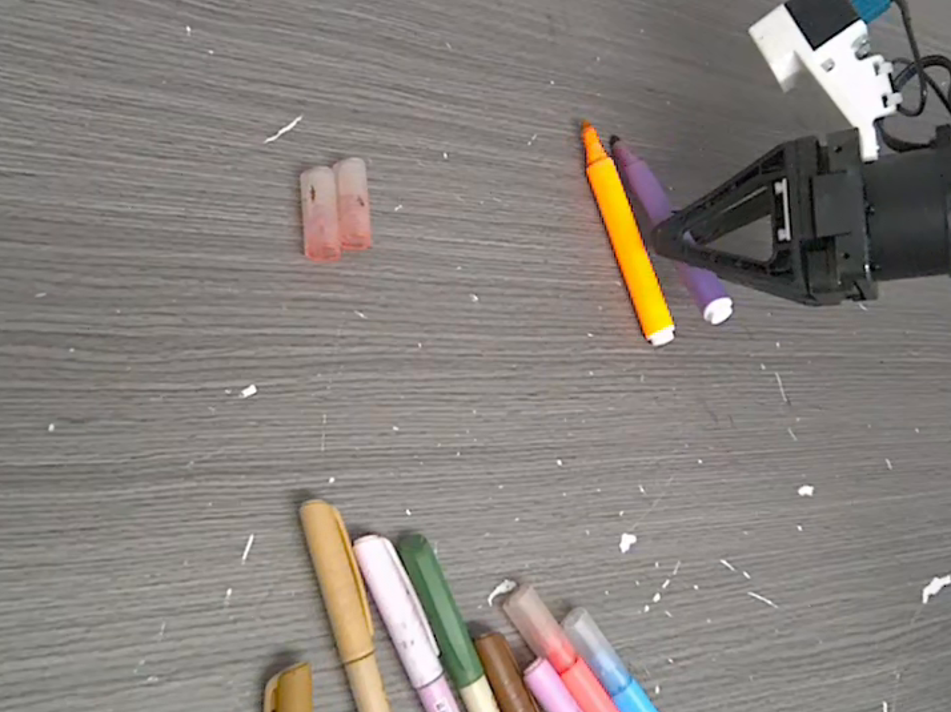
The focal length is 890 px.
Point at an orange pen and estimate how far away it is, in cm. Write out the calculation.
Position in the image: (625, 240)
Opposite edges: (586, 125), (663, 343)
Size in pixels = sqrt((663 - 586)^2 + (343 - 125)^2) = 231 px
True size ≈ 12.1 cm
Distance from the camera = focal length * true size / size in pixels = 890 * 12.1 / 231 = 46.6 cm
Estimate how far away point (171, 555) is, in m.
0.325
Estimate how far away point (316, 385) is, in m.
0.374
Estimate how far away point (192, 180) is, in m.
0.374
